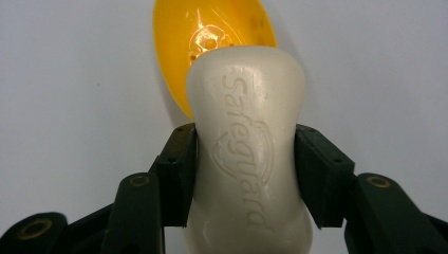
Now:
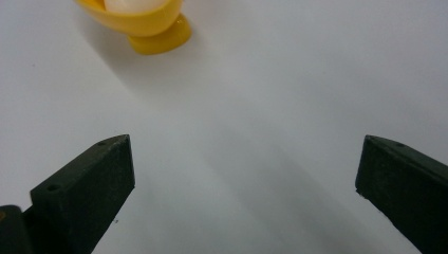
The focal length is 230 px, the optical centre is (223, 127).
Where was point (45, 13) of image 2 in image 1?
[123, 24]
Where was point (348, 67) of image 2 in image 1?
hidden
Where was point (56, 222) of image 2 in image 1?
on the gripper
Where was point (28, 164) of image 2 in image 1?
[80, 195]
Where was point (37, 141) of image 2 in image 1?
[92, 175]
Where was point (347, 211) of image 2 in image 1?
out of view
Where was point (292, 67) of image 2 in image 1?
hidden
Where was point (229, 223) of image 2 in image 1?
out of view
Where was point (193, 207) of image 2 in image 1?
out of view
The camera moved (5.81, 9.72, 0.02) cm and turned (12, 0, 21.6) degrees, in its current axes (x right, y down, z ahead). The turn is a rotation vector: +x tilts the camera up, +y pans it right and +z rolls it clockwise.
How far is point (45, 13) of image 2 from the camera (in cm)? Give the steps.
Same point in image 1: (123, 24)
Lens distortion: small
With the camera's turn undone = (123, 24) rotated by (-12, 0, -21.6) degrees = (107, 117)
Disparity in y = 117 - 13 = 104 px
Pixels from centre = 117 - 127 = -10 px
Depth = (focal length * move down - pixels from centre * move ahead) / disparity = (230 * 9.72 - (-10) * 0.02) / 104 = (2235.6 - (-0.2)) / 104 = 2235.8 / 104 = 21.5 cm
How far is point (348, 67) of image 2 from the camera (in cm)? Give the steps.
Same point in image 1: hidden, so can't triangulate
Depth by eye: about 16.7 cm
